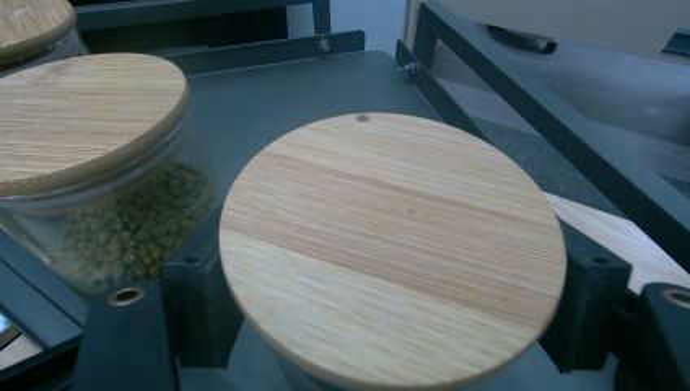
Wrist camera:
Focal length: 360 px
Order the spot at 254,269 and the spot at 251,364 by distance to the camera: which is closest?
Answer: the spot at 254,269
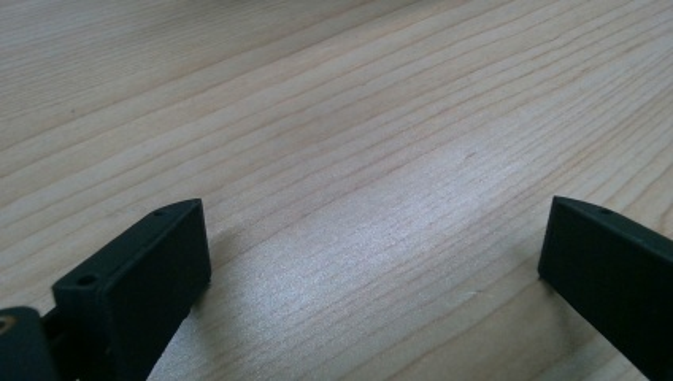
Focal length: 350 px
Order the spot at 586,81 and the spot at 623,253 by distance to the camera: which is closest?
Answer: the spot at 623,253
